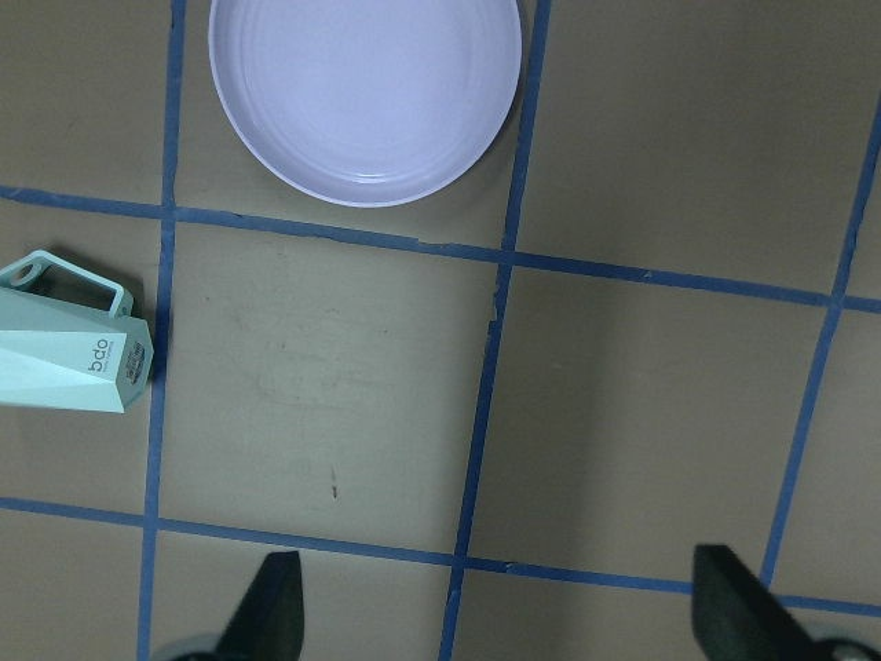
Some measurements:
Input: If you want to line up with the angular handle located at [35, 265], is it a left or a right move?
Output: left
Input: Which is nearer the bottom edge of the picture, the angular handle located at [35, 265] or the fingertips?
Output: the fingertips
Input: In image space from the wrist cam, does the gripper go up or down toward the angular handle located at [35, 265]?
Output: up
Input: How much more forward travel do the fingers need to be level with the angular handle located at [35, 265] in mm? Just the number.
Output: 298
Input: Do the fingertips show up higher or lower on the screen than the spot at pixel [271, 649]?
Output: higher
